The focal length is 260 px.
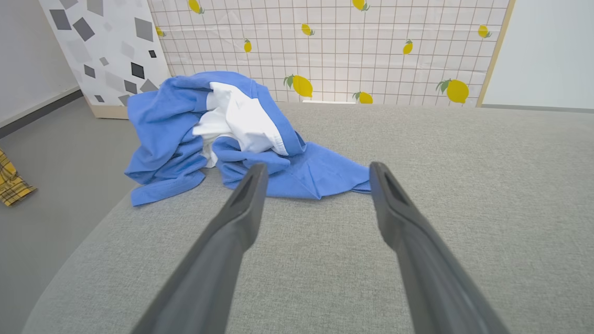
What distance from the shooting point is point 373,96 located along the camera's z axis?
98.6cm

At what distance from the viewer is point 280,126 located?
310 mm

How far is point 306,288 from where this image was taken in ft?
0.75

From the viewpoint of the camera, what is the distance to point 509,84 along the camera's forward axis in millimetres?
1018

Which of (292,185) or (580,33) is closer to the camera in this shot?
(292,185)

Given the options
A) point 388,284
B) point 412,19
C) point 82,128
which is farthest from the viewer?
point 82,128

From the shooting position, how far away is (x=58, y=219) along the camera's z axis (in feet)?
2.73

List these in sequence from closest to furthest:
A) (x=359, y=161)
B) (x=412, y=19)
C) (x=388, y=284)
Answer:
(x=388, y=284) < (x=359, y=161) < (x=412, y=19)

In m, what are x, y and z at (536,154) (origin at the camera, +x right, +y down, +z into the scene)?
(0.329, -0.017, 0.327)

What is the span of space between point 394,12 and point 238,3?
534mm

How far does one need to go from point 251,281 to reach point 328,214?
101 millimetres

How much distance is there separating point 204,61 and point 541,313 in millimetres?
1150

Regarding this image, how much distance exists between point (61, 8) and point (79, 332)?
1342mm

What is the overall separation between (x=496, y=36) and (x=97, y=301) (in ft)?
3.74

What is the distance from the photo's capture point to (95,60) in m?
1.12

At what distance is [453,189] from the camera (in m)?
0.29

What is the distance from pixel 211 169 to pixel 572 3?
4.415 ft

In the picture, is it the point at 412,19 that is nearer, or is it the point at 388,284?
the point at 388,284

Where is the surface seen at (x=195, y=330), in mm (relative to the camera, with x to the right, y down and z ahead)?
(-22, 35, 56)

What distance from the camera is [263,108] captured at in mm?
322

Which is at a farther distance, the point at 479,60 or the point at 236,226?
the point at 479,60

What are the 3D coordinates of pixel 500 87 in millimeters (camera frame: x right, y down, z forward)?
(885, -343, 1035)

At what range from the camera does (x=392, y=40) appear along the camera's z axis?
848mm
